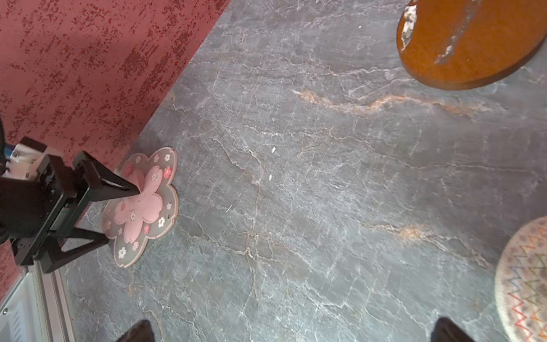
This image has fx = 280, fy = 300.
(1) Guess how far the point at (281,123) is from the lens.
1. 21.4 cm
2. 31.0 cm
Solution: 2
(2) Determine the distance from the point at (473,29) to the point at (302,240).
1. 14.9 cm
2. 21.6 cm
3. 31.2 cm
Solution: 2
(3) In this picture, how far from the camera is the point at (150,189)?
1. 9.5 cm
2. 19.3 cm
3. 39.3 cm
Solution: 3
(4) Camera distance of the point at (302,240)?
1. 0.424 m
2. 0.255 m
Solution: 2
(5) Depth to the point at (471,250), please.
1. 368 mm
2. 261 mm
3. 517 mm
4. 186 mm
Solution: 4
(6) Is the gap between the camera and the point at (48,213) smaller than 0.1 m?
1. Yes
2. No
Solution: 2
